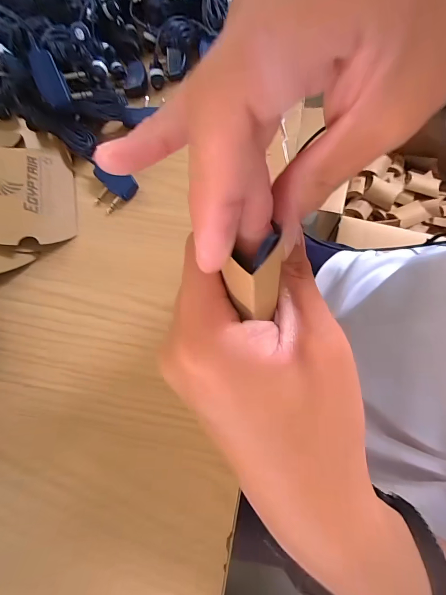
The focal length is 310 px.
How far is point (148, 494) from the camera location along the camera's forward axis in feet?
0.53

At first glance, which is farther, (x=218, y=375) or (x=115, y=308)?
(x=115, y=308)

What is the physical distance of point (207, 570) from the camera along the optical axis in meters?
0.15

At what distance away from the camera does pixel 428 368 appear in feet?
0.88

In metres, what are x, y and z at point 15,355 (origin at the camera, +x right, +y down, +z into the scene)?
(-0.129, 0.036, 0.191)

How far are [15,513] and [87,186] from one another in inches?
8.26

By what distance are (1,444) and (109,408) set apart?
59mm

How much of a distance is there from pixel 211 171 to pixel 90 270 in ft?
0.51

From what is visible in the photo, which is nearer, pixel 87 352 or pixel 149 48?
pixel 87 352

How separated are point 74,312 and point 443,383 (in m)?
0.30

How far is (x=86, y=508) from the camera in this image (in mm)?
161

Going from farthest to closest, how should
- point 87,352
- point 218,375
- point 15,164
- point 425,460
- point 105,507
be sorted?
point 425,460 → point 15,164 → point 87,352 → point 105,507 → point 218,375

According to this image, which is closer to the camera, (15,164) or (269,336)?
(269,336)

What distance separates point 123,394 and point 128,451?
31 mm

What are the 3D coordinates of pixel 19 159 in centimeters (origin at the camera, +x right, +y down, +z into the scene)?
(-14.7, -10.0, 22.2)

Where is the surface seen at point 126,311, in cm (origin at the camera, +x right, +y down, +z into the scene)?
(-6.2, 0.9, 19.8)

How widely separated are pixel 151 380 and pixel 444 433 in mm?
246

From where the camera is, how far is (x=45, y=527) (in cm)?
15.7

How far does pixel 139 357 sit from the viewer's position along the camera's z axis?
0.19 meters

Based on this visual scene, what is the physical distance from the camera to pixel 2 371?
0.19 metres

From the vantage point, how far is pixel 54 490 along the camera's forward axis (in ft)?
0.54

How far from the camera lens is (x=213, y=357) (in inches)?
4.17

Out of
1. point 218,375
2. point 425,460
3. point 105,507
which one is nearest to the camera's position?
point 218,375
